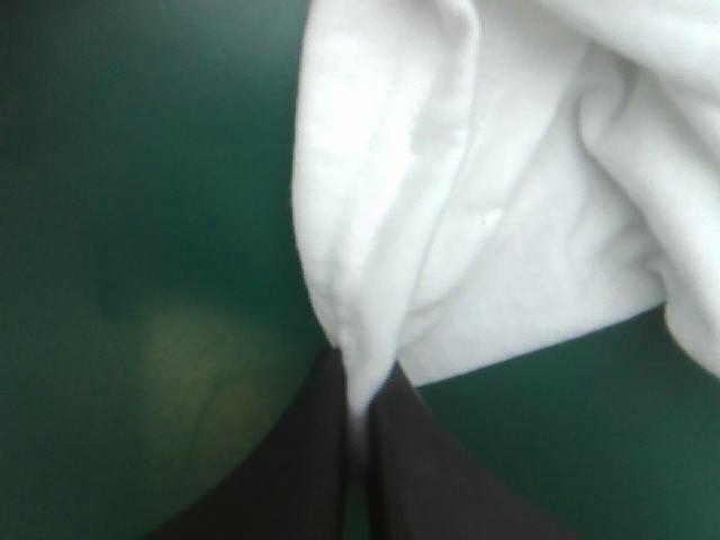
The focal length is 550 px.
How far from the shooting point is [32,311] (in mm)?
113

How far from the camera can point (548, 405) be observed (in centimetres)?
12.2

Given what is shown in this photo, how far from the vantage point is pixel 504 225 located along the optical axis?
0.108 meters

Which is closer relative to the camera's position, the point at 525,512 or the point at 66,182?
the point at 525,512

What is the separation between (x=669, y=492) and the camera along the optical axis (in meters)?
0.128

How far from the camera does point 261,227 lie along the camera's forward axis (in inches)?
4.32

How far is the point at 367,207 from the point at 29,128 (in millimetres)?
64

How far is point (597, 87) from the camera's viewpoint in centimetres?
10.3

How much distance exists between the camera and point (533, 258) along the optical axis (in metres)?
0.110

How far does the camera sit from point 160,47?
0.101 m

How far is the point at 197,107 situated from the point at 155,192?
18 mm

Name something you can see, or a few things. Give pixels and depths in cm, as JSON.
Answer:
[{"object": "T-shirt", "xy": [371, 282], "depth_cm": 10.4}]

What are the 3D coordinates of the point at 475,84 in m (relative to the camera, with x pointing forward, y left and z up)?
(0.101, -0.022, 0.028)

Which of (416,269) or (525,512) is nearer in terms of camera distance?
(525,512)

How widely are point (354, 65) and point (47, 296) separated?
0.075 meters

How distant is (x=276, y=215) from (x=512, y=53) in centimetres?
5.3

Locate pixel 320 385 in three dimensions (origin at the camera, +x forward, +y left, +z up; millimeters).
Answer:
(98, 6, -25)

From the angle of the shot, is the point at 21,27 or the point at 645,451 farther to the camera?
the point at 645,451
